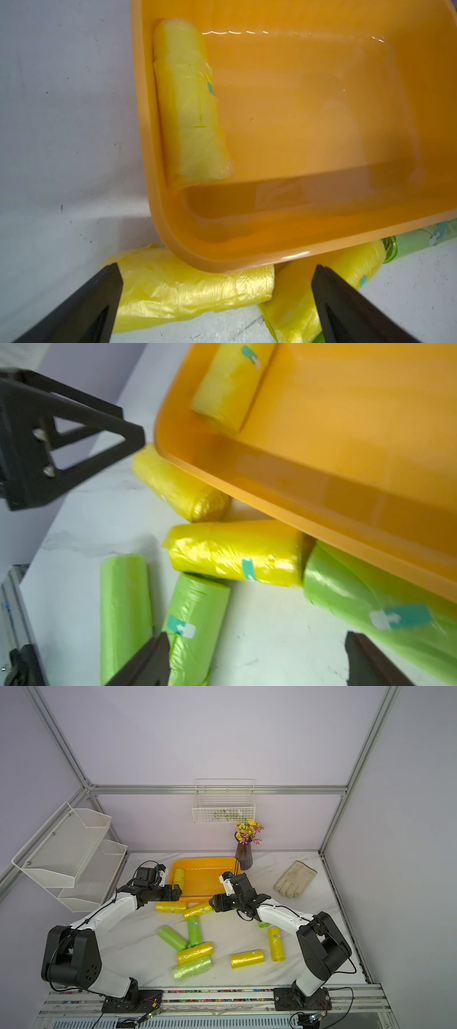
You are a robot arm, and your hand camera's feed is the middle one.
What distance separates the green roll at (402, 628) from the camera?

about 5.0 inches

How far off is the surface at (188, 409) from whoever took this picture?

about 11.9 inches

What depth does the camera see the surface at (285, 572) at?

about 7.1 inches

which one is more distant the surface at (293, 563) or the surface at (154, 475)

the surface at (154, 475)

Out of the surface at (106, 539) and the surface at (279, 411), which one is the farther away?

the surface at (106, 539)

